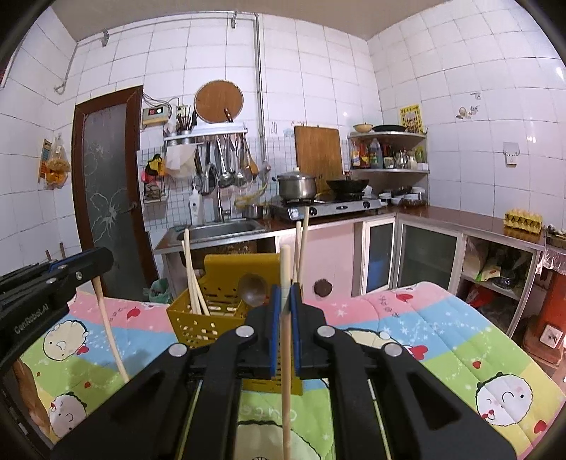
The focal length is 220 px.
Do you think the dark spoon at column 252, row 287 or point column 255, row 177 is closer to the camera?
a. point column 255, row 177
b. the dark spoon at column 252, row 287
b
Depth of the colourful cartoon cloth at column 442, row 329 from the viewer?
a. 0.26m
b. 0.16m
a
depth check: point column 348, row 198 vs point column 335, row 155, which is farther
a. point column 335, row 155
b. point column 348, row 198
a
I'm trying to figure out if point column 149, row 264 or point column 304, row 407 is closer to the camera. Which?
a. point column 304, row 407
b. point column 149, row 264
a
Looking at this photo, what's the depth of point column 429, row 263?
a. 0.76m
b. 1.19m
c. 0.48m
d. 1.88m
b
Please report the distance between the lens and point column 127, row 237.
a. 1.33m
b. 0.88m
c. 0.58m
a
